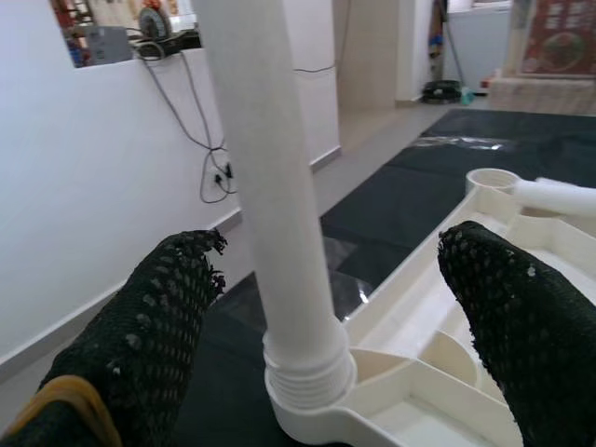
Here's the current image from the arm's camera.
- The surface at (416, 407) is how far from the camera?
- 23 centimetres from the camera.
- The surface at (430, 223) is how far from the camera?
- 43 centimetres from the camera.
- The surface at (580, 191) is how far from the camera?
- 35 centimetres from the camera.
